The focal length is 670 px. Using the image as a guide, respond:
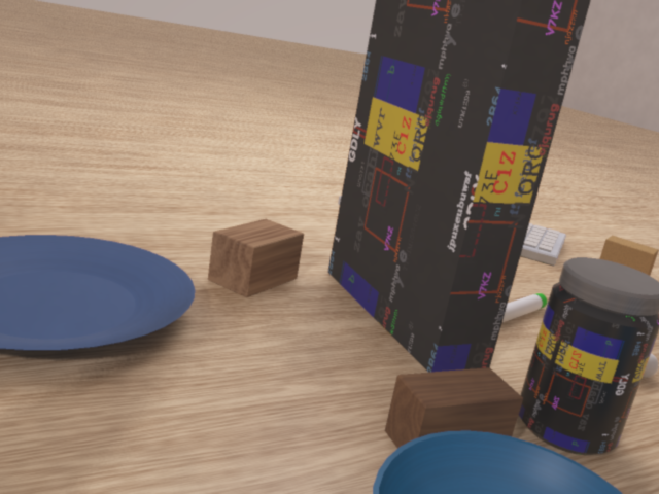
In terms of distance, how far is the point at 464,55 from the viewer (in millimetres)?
471

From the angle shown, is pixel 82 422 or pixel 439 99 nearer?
pixel 82 422

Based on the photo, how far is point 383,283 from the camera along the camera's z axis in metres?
0.57

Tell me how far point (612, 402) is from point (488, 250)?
5.28 inches

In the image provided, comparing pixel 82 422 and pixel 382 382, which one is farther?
pixel 382 382

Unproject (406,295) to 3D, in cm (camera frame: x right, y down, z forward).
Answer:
(6.3, 4.0, 53.9)

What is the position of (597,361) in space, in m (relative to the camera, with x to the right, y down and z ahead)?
(0.168, 0.072, 0.408)

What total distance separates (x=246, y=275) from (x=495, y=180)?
234mm

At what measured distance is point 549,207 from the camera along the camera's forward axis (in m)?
1.14

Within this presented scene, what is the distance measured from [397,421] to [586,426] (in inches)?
4.90

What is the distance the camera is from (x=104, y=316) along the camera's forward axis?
19.89 inches

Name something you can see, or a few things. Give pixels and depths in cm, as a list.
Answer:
- jar [591,355]: 40.9 cm
- block [254,256]: 57.5 cm
- box [629,254]: 81.8 cm
- plate [50,292]: 52.8 cm

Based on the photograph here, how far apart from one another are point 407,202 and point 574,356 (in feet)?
0.61

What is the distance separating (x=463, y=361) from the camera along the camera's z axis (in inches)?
20.32

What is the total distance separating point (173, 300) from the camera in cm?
52.4

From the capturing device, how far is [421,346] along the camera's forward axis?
1.700 ft

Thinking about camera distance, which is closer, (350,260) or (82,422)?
(82,422)

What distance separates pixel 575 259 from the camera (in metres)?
0.44
